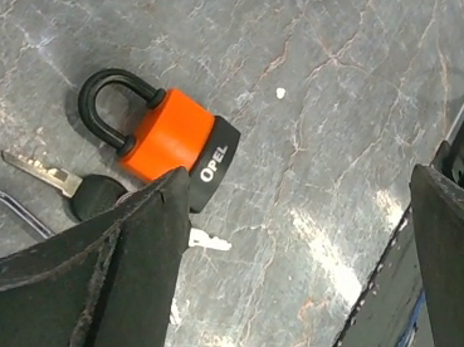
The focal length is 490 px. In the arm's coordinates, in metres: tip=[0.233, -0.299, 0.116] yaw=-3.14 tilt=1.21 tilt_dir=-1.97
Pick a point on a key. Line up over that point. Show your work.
Key: pixel (93, 192)
Where the gripper would land: (135, 186)
Offset right in the picture ≈ -0.021 m
Offset up in the picture ≈ -0.003 m
Picture right, in the arm's axes = (cos(yaw), sin(yaw)) = (cos(-3.14), sin(-3.14)) = (-1.000, -0.002)
Picture up, in the arm's axes = (-sin(yaw), cos(yaw)) = (0.002, -1.000)
Move = offset right · picture right + offset up · picture up = -0.021 · (-1.000, -0.002) + (-0.003) · (0.002, -1.000) = (0.021, 0.003) m
Goal = tip + move = (0.233, -0.299) + (0.021, 0.003) = (0.254, -0.296) m
Distance to move = √(0.021² + 0.003²) = 0.021 m
Lined up before the move (within 0.02 m)? 0.021 ≥ 0.02, so no
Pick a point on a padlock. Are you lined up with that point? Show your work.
Padlock: pixel (177, 135)
Where the gripper would land: (135, 186)
Offset right in the picture ≈ 0.008 m
Offset up in the picture ≈ 0.023 m
Picture right, in the arm's axes = (cos(yaw), sin(yaw)) = (cos(-3.14), sin(-3.14)) = (-1.000, -0.002)
Picture up, in the arm's axes = (-sin(yaw), cos(yaw)) = (0.002, -1.000)
Move = offset right · picture right + offset up · picture up = 0.008 · (-1.000, -0.002) + 0.023 · (0.002, -1.000) = (-0.008, -0.023) m
Goal = tip + move = (0.233, -0.299) + (-0.008, -0.023) = (0.225, -0.322) m
Distance to move = √((-0.008)² + (-0.023)²) = 0.024 m
Lined up (within 0.02 m)? 0.024 ≥ 0.02, so no
